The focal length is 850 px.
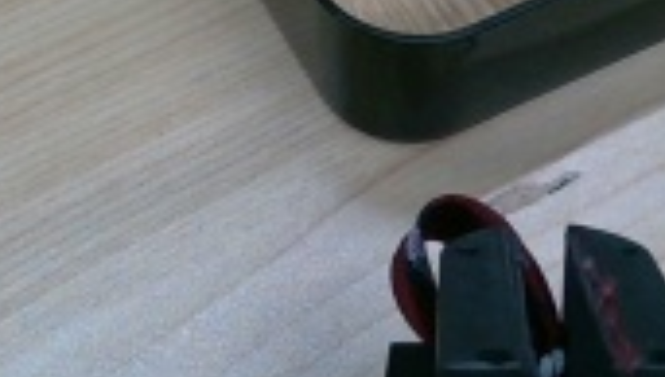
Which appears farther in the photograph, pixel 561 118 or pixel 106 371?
pixel 561 118

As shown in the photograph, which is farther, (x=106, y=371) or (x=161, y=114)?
(x=161, y=114)

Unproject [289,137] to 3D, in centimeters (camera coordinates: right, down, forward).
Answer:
(-0.7, -0.9, 16.2)

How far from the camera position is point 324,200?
0.15 m

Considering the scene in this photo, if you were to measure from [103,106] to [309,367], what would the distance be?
64 mm

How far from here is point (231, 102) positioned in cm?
16.6

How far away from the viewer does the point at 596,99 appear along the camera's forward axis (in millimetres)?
165

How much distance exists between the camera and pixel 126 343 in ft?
0.47

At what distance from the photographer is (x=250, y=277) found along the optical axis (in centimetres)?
14.8

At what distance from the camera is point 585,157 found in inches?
6.24

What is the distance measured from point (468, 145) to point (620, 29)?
0.04m

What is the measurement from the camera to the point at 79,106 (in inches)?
6.52

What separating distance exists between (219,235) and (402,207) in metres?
0.03

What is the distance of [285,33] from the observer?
0.558ft

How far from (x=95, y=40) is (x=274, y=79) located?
0.116 ft

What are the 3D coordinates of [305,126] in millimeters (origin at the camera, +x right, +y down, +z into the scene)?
(-4, -11, 163)

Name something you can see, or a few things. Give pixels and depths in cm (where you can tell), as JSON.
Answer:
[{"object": "strap", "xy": [538, 293]}, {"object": "tray", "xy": [449, 79], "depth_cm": 14.3}]

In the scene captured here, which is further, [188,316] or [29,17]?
[29,17]
